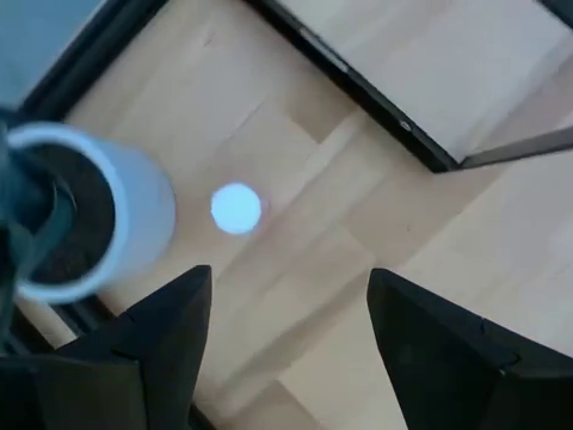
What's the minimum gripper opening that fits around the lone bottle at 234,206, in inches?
1.1 in
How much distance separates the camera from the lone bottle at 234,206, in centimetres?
20.6 cm
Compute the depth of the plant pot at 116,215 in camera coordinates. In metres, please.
0.207 m
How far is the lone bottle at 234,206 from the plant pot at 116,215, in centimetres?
6.4 cm
